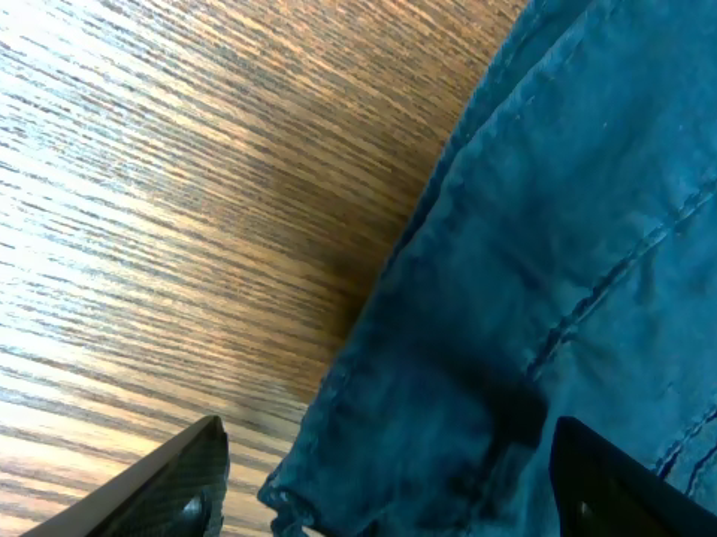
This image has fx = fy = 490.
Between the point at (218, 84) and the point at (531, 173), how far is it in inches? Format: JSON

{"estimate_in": 2.1}

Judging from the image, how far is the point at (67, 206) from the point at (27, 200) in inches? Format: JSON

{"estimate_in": 0.2}

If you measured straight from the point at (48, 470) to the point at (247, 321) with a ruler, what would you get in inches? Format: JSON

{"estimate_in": 2.1}

